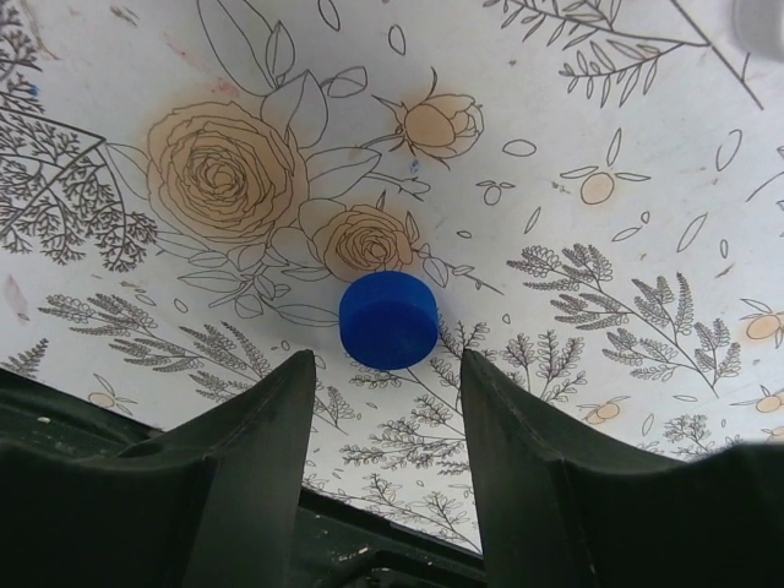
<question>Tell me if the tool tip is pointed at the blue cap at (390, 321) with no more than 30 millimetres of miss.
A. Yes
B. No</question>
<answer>A. Yes</answer>
